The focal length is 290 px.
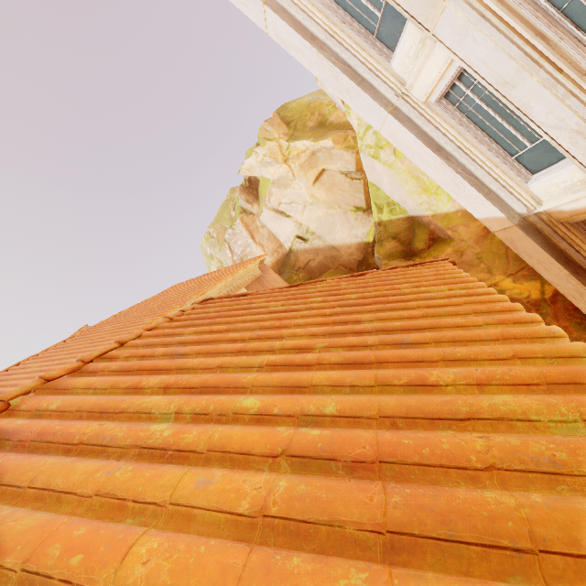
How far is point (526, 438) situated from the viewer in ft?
3.54

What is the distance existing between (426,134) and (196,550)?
26.3 feet

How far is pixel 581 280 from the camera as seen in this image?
6617 mm

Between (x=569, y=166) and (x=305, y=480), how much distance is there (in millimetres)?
7090

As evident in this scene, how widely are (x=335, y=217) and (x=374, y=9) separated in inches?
431

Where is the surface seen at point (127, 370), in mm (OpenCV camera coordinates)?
(-1361, 637, 2412)

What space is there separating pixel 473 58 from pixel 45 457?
6950mm

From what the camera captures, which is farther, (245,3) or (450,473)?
(245,3)

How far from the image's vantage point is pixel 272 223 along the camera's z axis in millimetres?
20719

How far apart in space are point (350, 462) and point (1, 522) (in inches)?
52.4

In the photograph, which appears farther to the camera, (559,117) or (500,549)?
(559,117)

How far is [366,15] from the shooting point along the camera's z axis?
19.5 feet

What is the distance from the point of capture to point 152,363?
2.42 m

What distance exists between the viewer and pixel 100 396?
1.98 metres

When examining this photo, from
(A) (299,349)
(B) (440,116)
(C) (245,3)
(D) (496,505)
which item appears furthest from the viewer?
(C) (245,3)

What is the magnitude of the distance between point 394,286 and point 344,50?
19.9ft

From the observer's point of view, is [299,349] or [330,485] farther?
[299,349]

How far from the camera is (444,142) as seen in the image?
652cm

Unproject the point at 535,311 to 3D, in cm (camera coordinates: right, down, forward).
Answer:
(728, 56, 881)

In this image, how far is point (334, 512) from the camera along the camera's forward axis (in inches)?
36.6

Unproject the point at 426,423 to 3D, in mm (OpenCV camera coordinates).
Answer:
(586, 574, 1289)

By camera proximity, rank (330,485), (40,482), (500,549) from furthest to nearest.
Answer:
(40,482), (330,485), (500,549)

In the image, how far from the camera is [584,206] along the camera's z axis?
217 inches
